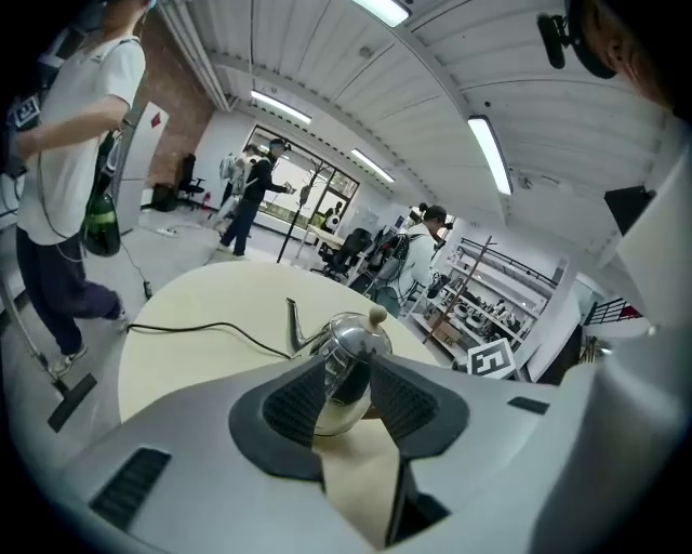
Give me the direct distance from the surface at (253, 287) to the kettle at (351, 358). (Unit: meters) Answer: Around 0.47 metres, point to point.
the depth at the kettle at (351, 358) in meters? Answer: Maybe 0.18 metres.
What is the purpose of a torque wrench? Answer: A torque wrench is used to tighten a fastener to a specified torque.
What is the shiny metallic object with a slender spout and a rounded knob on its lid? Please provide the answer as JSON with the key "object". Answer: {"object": "kettle"}
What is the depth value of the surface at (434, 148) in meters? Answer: 2.12 metres or so.
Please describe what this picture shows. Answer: The picture shows a wide-angle view from a gripper positioned at a shiny metal kettle on a pale table, with several people standing in a bright workshop-like room behind it.
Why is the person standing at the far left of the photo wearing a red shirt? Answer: The person at the far left is wearing a white shirt, not a red one.
